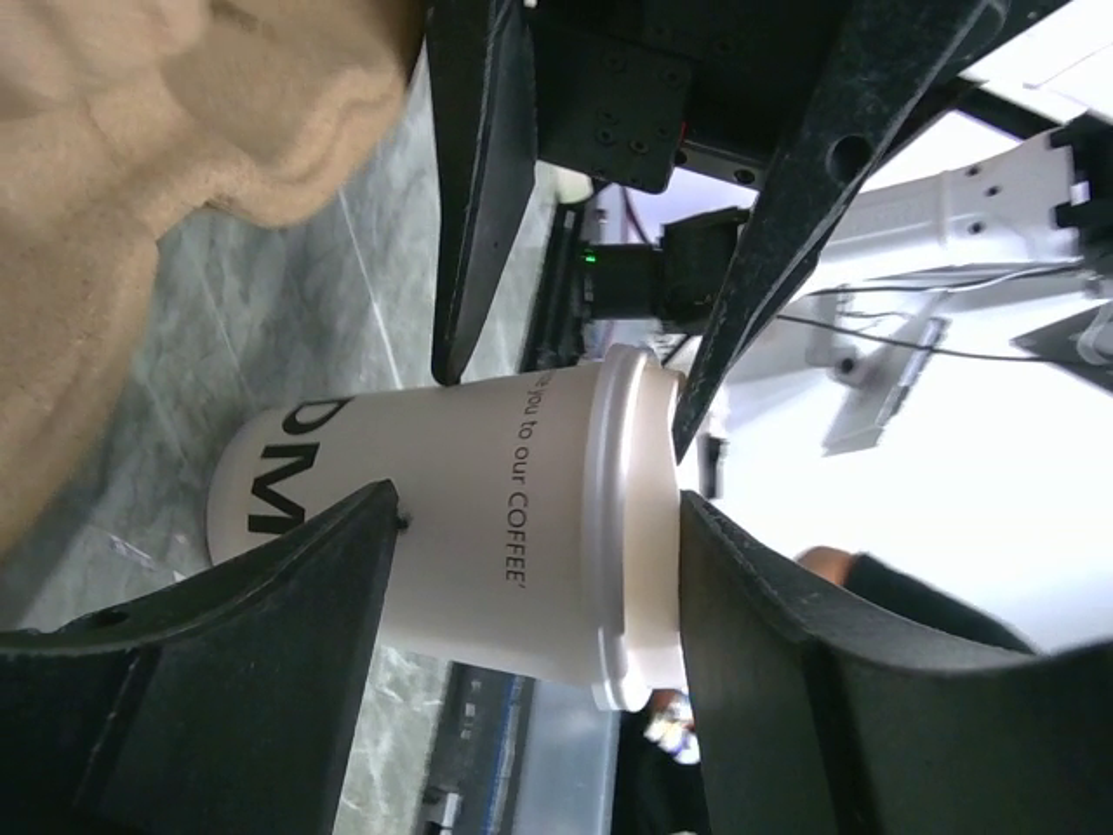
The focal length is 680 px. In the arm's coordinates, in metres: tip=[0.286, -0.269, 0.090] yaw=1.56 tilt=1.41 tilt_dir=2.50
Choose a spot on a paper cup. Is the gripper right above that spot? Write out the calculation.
Paper cup: at (534, 569)
Going straight down, the gripper lands at: (414, 498)
Offset right in the image: about -0.009 m (as if seen from straight overhead; perspective puts the point's pixel right of the landing spot)
Offset up in the image: about -0.013 m
Image right, in the arm's axes = (cos(yaw), sin(yaw)) = (cos(1.56), sin(1.56)) = (0.011, 1.000)
Image up, in the arm's axes = (-sin(yaw), cos(yaw)) = (-1.000, 0.011)
Move = offset right * image right + offset up * image up = -0.009 * (0.011, 1.000) + (-0.013) * (-1.000, 0.011) = (0.013, -0.009) m
Goal = tip + move = (0.286, -0.269) + (0.013, -0.009) = (0.299, -0.278) m
Distance to move = sqrt(0.013^2 + (-0.009)^2) = 0.016 m
Lined up (within 0.02 m)? 0.016 < 0.02, so yes
